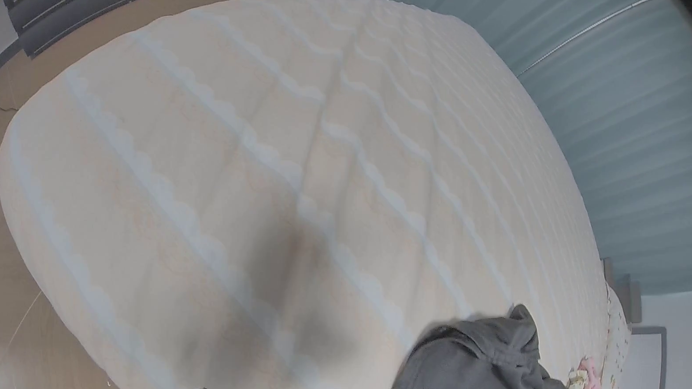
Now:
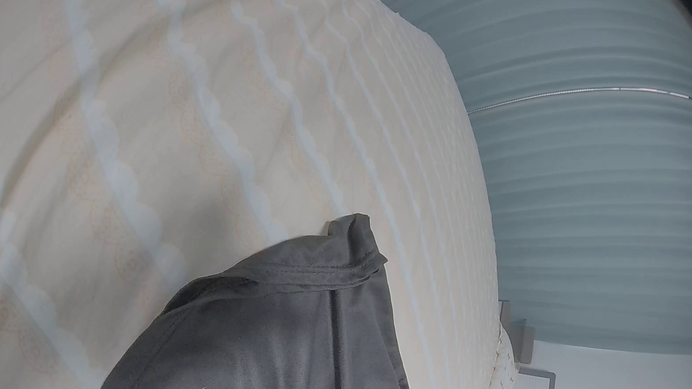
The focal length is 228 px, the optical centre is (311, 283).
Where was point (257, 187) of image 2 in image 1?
[439, 177]
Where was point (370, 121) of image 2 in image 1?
[470, 117]
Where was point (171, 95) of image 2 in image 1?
[377, 123]
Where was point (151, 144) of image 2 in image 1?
[382, 155]
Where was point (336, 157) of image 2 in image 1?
[465, 150]
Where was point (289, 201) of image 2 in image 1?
[456, 184]
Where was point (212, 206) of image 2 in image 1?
[424, 192]
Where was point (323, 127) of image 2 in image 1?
[451, 130]
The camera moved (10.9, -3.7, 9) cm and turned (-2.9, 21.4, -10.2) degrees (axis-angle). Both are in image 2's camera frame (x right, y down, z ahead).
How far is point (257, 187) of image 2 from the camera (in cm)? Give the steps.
Match in image 1: (439, 177)
Lens distortion: too large to triangulate
Estimated depth ≈ 15.5 cm
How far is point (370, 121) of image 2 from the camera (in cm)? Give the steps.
Match in image 1: (470, 117)
Lens distortion: too large to triangulate
Estimated depth ≈ 24.0 cm
